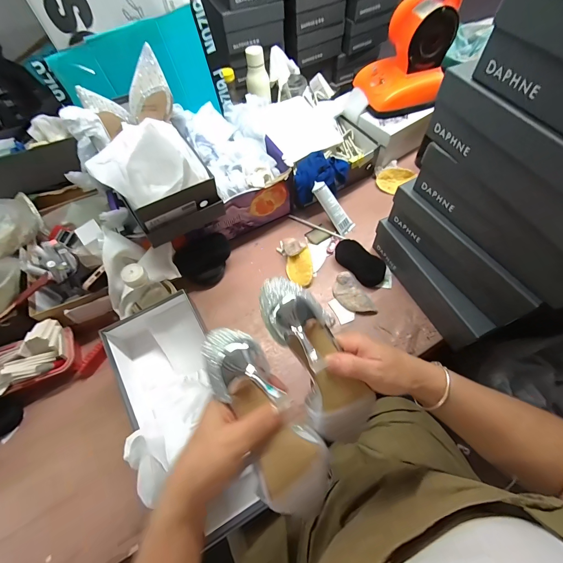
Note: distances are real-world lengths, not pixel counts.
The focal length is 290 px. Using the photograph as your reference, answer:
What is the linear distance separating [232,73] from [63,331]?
2.545 feet

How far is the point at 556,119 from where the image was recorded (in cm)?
31.6

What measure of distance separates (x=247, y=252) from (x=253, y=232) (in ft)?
0.231

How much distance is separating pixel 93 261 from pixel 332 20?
38.83 inches

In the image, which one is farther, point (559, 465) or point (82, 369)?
point (82, 369)

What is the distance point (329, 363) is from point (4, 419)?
667 millimetres

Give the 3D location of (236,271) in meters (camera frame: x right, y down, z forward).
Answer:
(-0.109, -0.025, 0.702)

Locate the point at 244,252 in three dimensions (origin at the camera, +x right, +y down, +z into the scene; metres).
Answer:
(-0.093, -0.072, 0.726)

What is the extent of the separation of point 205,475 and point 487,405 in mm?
298

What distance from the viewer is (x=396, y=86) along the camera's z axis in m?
0.750

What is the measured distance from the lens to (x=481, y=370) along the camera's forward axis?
692 millimetres

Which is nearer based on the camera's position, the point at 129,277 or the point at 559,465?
the point at 559,465

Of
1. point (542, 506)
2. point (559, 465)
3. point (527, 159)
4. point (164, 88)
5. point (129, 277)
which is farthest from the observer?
point (164, 88)

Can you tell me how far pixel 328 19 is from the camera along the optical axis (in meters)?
0.893

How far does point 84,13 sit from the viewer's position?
0.544 metres

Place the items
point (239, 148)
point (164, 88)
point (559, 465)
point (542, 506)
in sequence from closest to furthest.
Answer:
point (542, 506) → point (559, 465) → point (164, 88) → point (239, 148)

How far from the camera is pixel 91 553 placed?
1.600 feet

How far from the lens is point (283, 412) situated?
0.288 metres

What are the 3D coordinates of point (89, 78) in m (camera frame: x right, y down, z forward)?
(-0.396, -0.418, 0.603)

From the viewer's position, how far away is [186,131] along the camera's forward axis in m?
0.696

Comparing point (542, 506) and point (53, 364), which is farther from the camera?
point (53, 364)

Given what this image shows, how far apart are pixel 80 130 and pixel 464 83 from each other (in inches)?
24.55

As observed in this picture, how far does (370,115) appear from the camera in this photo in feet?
2.577
